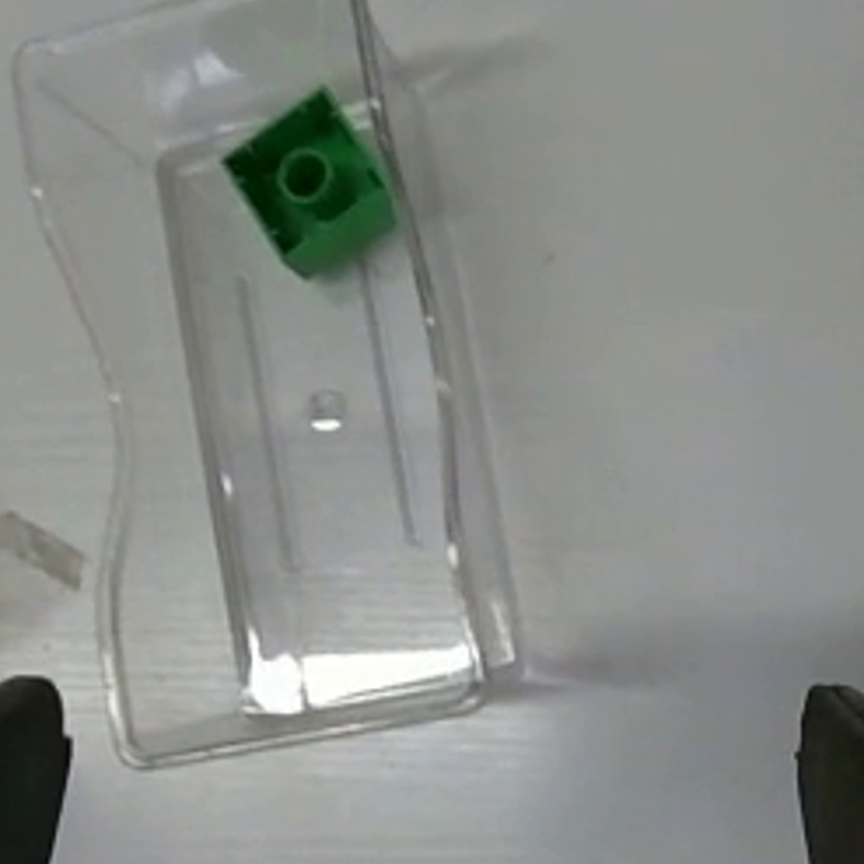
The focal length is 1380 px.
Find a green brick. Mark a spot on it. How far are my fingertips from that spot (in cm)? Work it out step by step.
Where the fingertips would meet: at (424, 716), depth ≈ 14.9 cm
Green brick: at (313, 183), depth ≈ 33.8 cm
Forward = object depth - fingertip depth = 33.8 - 14.9 = 18.9 cm
Right of the fingertips ≈ -3.5 cm
Down from the fingertips ≈ -10.7 cm
Straight-line distance = √(forward² + right² + down²) = √(18.9² + (-3.5)² + (-10.7)²) = 22.0 cm
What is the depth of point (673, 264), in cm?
33.3
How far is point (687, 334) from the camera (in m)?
0.331
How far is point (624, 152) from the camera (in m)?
0.337
